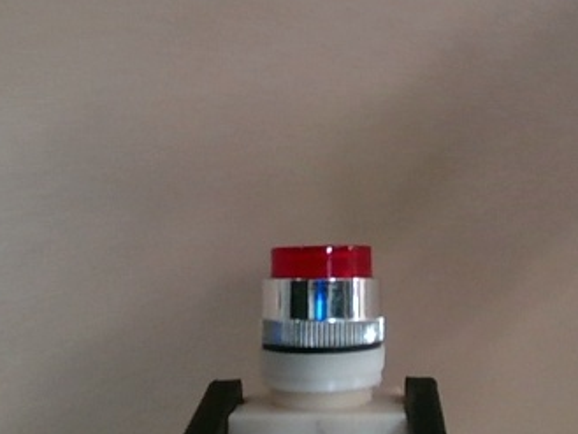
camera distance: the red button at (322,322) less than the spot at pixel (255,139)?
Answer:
yes
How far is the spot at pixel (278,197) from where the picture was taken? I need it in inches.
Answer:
8.6 in
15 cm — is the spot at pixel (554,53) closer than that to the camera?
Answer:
no
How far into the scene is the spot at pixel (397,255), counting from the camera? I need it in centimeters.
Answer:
22.5 cm
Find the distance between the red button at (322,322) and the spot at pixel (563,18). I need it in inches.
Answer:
4.8 in
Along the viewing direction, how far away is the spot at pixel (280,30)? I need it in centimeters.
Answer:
20.3 cm
